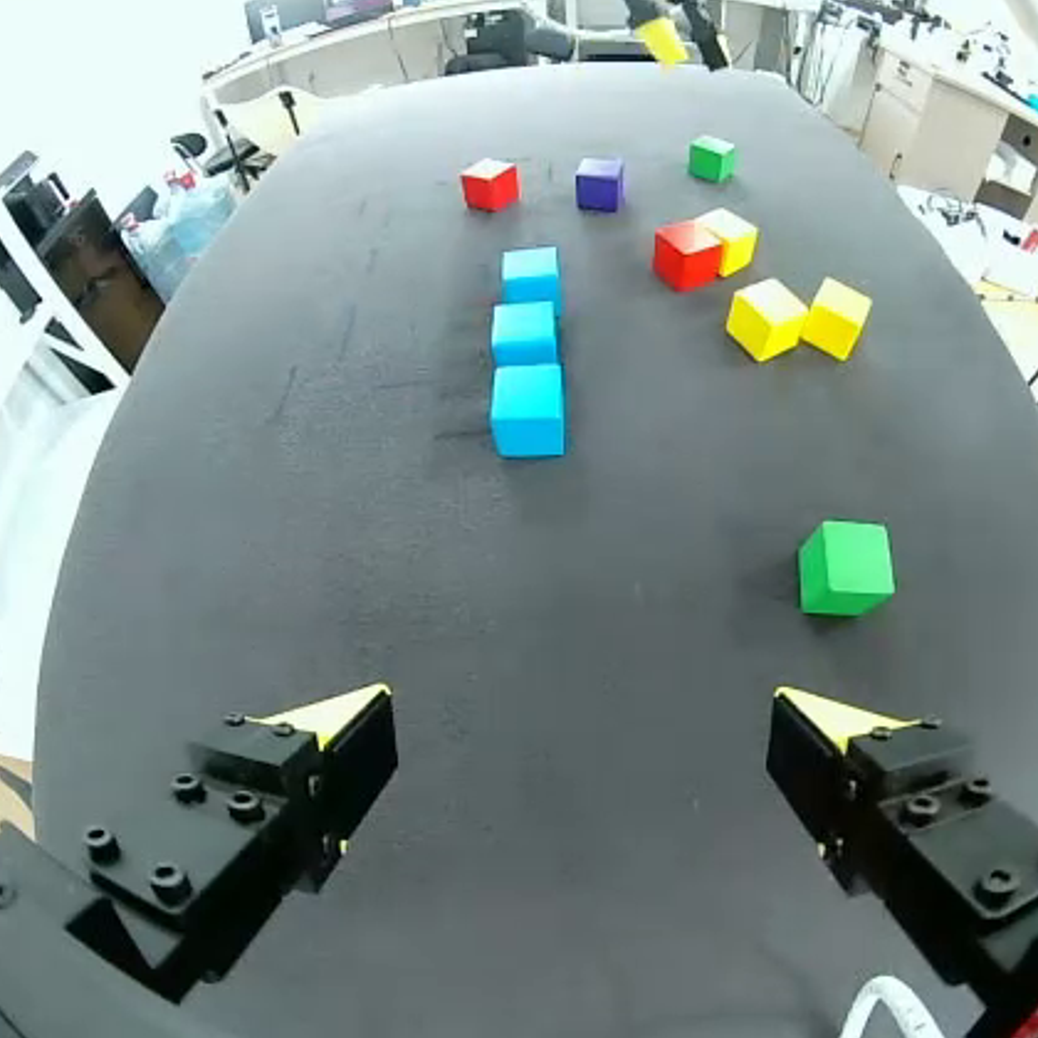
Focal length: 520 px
Question: Where along the depth axis is the red cube at (685,248), counting from the camera?
[A] 47.3 cm [B] 27.3 cm [C] 9.1 cm [D] 15.8 cm
Answer: [B] 27.3 cm

Question: How wide should I open the fingers to get around the blue cube at (525,394)?
[A] 1.8 cm [B] 1.0 cm [C] 3.1 cm [D] 0.6 cm
Answer: [C] 3.1 cm

